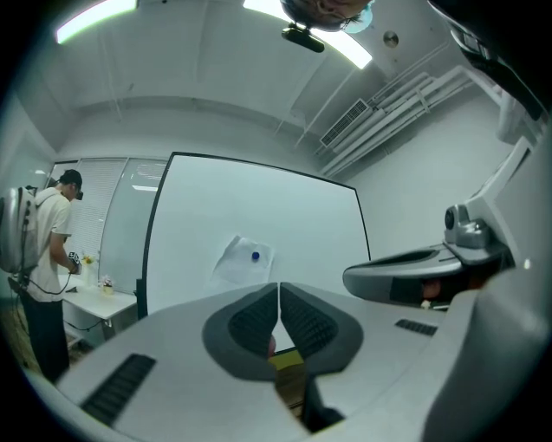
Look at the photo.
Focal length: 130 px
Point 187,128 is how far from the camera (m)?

1.646

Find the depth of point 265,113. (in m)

1.840

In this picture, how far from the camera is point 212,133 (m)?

1.795

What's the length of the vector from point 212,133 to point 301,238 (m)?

2.270

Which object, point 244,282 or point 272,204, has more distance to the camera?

point 272,204

